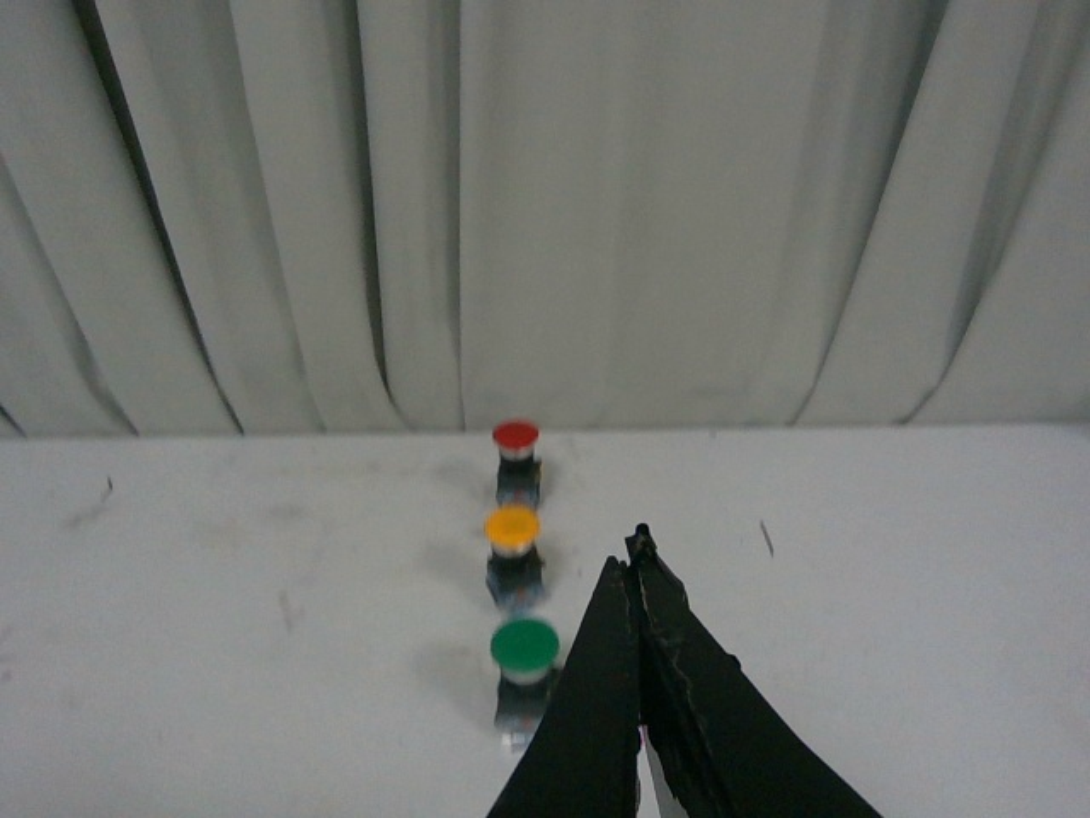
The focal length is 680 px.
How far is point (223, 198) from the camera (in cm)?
53.5
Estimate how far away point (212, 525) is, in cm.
58.0
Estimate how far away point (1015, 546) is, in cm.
54.7
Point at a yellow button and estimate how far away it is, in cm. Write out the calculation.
Position in the image: (513, 527)
Opposite edges: (486, 527), (539, 527)
Span in the image = 539 - 486 = 53 px
Real span ≈ 3.6 cm
Distance from the camera = focal length × real span / span in the image = 680 × 3.6 / 53 = 46.2 cm
